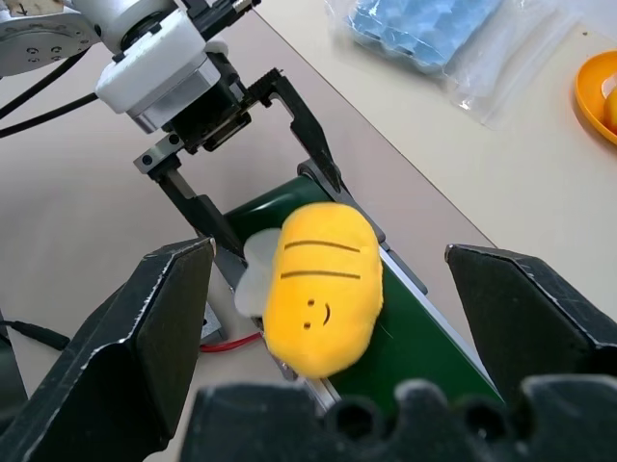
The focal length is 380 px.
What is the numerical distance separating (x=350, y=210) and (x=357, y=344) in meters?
0.079

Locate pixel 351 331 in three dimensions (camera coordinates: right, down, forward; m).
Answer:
(0.025, 0.051, 0.196)

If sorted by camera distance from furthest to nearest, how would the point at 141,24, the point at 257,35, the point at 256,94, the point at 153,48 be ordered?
the point at 257,35, the point at 256,94, the point at 141,24, the point at 153,48

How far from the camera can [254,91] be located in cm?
24.3

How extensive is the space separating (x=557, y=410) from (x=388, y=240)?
12.04 inches

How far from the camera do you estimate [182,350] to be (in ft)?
0.253

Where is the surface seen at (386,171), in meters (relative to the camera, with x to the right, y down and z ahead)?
(0.084, -0.061, 0.390)

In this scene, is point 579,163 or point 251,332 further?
point 579,163

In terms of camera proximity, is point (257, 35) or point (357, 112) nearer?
point (357, 112)

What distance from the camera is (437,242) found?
0.350 meters

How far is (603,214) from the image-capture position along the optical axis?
1.225 ft

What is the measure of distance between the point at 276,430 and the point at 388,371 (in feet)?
0.620

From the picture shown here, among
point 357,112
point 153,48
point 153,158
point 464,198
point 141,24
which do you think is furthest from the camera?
point 357,112

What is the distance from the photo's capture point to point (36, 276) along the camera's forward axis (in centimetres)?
30.7

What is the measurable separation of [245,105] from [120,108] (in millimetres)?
92

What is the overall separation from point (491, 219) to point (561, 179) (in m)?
0.103

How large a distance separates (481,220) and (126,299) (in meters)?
0.360

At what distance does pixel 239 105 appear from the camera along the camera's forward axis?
21.6 centimetres

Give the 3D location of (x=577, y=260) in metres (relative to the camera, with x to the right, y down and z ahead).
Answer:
(0.250, 0.026, 0.345)

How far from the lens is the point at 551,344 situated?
65mm

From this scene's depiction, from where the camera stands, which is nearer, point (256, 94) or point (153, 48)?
point (153, 48)

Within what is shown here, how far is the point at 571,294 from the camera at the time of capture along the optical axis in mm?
67

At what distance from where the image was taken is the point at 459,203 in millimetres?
372
